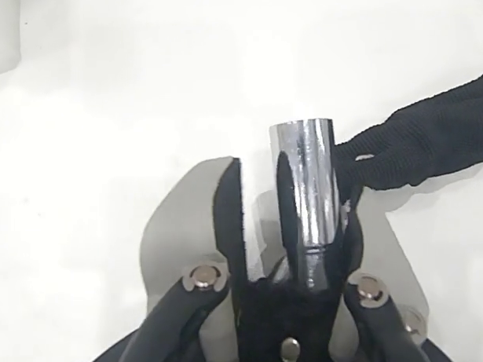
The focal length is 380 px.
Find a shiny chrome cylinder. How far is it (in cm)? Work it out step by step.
Pixel: (303, 145)
Edges: (300, 120), (319, 291)
Span in the image = √((319 - 300)² + (291 - 120)²) = 172 px
Actual span ≈ 4.8 cm
Distance from the camera = focal length × actual span / span in the image = 380 × 4.8 / 172 = 10.6 cm
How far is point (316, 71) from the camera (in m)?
0.154
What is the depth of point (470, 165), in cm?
14.0
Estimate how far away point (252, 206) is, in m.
0.139
